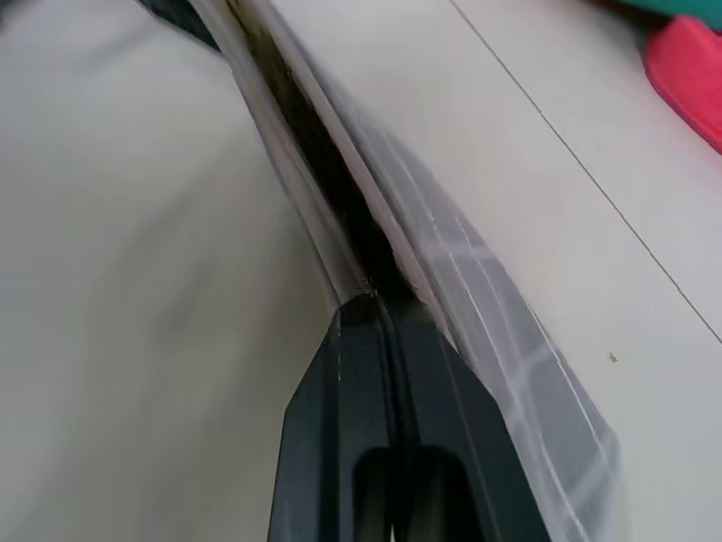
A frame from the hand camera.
[INFO] depth of the spot at (677, 314): 24.6 cm
[INFO] less depth (the spot at (660, 86) vs the spot at (489, 395)): the spot at (489, 395)
[INFO] closer one (the spot at (572, 145), the spot at (643, 81)): the spot at (572, 145)
[INFO] the spot at (297, 417) distance from viewpoint: 6.3 cm
[INFO] the spot at (489, 395) to the spot at (660, 86) straight line: 43.6 cm
